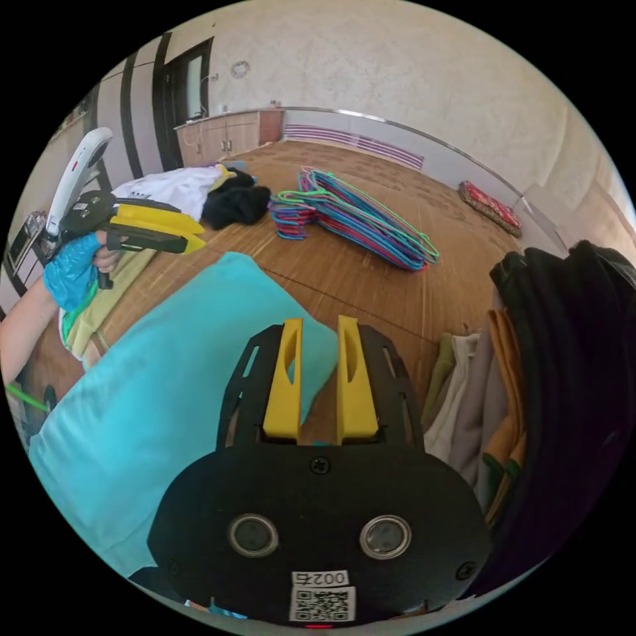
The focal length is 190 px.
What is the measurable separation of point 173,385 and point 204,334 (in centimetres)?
8.7

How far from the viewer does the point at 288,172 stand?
754 millimetres

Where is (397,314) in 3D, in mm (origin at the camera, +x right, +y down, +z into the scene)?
(158, -15, 362)

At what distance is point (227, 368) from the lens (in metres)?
0.23

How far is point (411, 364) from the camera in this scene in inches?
12.15

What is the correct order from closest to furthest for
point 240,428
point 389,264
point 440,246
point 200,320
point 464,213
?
point 240,428 → point 200,320 → point 389,264 → point 440,246 → point 464,213

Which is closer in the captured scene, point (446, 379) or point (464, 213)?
point (446, 379)

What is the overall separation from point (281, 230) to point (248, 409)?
17.21 inches

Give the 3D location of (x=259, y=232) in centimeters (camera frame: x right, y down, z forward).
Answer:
(-16.0, -23.1, 43.9)

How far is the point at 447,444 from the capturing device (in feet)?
0.58

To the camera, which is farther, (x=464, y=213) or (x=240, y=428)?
(x=464, y=213)

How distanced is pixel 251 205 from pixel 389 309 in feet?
1.43

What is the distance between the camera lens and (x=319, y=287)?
368 mm

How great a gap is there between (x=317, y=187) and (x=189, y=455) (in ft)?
1.92

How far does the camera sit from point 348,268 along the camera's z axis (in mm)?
410

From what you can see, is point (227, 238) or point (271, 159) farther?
point (271, 159)

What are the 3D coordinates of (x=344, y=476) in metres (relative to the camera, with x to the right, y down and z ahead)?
(0.007, 0.044, 0.042)

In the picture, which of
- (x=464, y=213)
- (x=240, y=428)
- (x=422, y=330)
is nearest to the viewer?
(x=240, y=428)

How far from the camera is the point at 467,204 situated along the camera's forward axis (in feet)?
3.44

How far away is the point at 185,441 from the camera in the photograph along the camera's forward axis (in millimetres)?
175

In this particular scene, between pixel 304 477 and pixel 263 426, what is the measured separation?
26 mm

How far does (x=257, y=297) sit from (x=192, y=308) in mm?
107

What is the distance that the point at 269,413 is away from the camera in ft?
0.21
